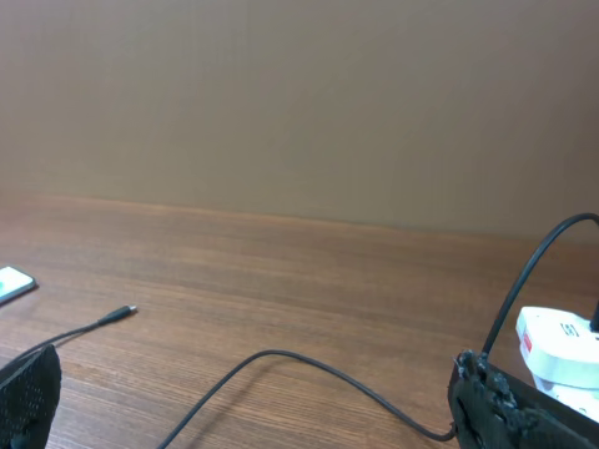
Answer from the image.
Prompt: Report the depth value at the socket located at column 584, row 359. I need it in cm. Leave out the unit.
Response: 30.7

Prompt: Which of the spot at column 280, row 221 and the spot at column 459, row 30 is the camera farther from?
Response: spot at column 280, row 221

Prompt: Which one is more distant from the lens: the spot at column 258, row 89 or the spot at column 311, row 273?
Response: spot at column 258, row 89

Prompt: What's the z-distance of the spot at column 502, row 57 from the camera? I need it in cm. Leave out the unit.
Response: 52.5

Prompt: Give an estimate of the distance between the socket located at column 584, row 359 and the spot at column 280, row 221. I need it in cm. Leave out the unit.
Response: 42.2

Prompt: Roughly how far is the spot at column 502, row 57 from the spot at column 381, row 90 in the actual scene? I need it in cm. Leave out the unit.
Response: 14.6

